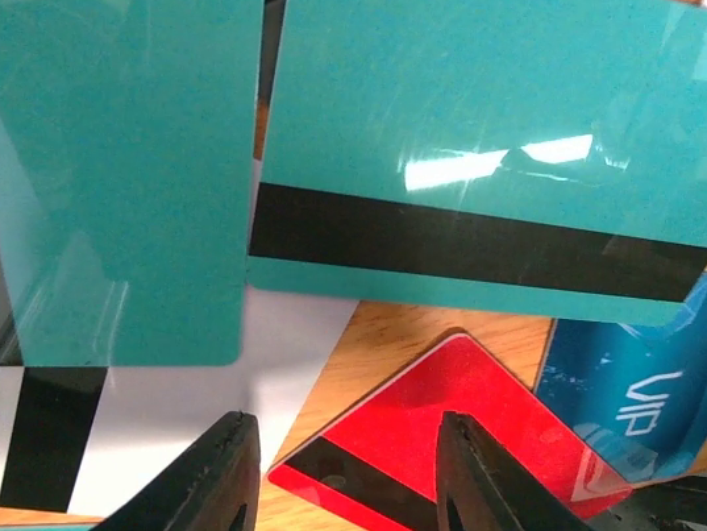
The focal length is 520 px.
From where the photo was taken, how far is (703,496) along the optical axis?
0.479 feet

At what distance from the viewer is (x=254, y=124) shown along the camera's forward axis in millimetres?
70

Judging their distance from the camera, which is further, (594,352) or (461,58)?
(594,352)

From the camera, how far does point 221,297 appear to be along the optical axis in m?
0.083

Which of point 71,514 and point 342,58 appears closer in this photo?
point 342,58

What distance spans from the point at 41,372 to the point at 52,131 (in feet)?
0.138

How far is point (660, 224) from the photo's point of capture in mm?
92

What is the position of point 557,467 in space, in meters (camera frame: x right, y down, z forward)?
(0.050, 0.050, 0.128)

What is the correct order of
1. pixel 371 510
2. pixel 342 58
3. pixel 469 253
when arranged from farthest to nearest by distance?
pixel 371 510 → pixel 469 253 → pixel 342 58

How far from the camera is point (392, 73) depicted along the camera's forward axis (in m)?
0.070

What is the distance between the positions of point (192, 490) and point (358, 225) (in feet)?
0.143

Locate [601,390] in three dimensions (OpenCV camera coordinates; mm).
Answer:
(55, 28, 115)

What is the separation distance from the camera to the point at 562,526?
0.189 feet

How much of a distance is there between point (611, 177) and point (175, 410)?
0.284ft

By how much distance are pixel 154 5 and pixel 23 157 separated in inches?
1.04

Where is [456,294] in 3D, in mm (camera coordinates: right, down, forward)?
(18, 5, 92)

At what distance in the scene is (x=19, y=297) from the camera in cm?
7.6

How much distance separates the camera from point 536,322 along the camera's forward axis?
0.332 feet

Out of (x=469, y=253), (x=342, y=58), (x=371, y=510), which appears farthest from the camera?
(x=371, y=510)

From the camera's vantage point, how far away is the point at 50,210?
70 millimetres

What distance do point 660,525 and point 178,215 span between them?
169 mm

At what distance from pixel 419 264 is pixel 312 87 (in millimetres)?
34

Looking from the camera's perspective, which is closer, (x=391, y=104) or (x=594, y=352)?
(x=391, y=104)
